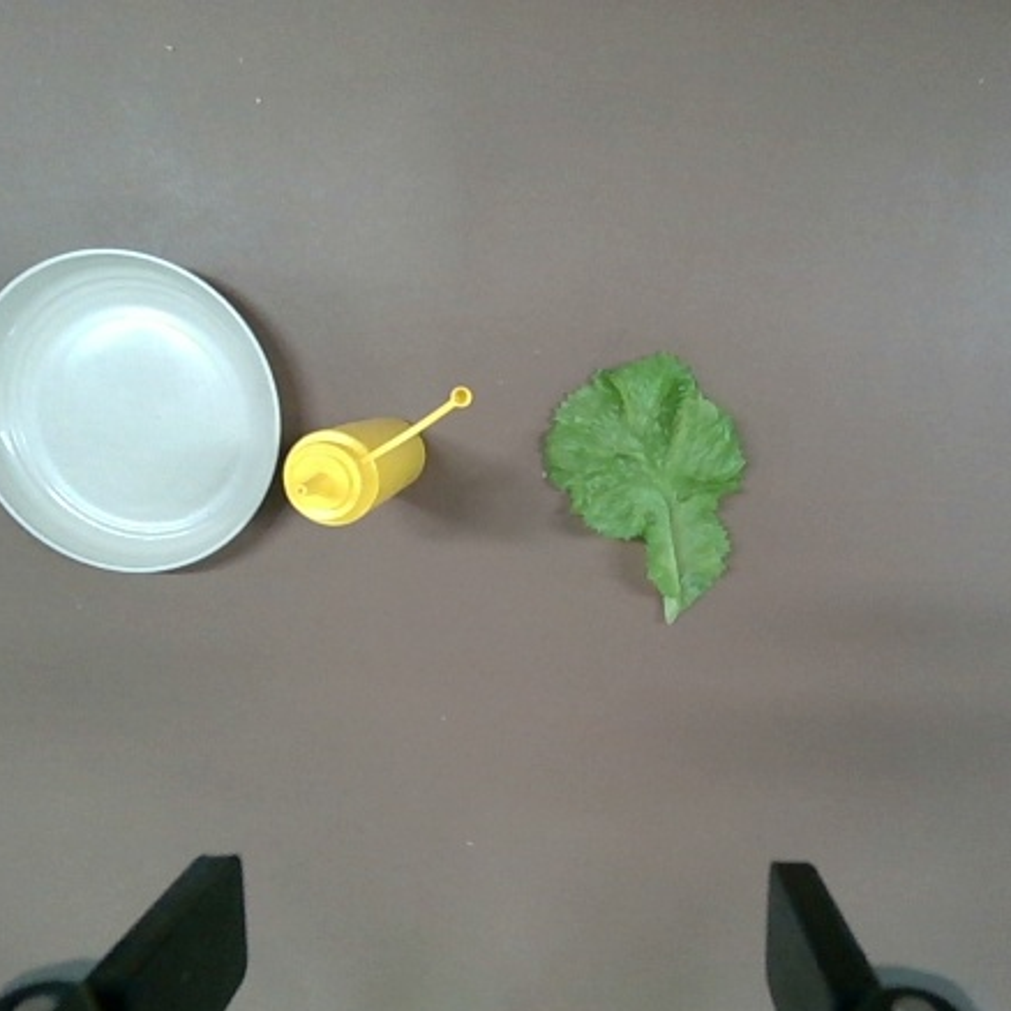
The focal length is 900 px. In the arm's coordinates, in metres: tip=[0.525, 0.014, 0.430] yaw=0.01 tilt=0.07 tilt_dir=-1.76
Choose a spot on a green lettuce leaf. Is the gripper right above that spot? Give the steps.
Green lettuce leaf: pixel (642, 451)
Where the gripper would land: (560, 526)
Gap right in the image ~ 0.053 m
Gap up in the image ~ 0.048 m
Image right, in the arm's axes = (cos(yaw), sin(yaw)) = (cos(0.01), sin(0.01)) = (1.000, 0.010)
Image up, in the arm's axes = (-sin(yaw), cos(yaw)) = (-0.010, 1.000)
Move = gap right * image right + gap up * image up = 0.053 * (1.000, 0.010) + 0.048 * (-0.010, 1.000) = (0.053, 0.049) m
New position = tip + move = (0.525, 0.014) + (0.053, 0.049) = (0.578, 0.063) m
Distance to move = sqrt(0.053**2 + 0.049**2) = 0.072 m
Lined up (within 0.02 m)? 0.072 >= 0.02, so no
